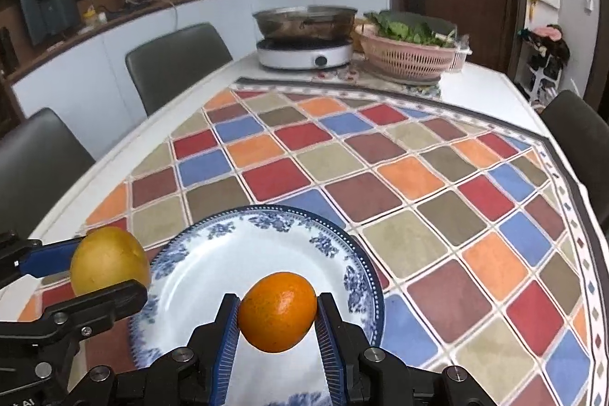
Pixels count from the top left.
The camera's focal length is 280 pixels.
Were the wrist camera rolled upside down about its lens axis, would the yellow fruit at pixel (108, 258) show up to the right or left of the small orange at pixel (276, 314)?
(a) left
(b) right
(b)
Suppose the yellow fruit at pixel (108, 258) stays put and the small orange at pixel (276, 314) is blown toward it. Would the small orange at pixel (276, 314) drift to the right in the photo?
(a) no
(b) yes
(a)
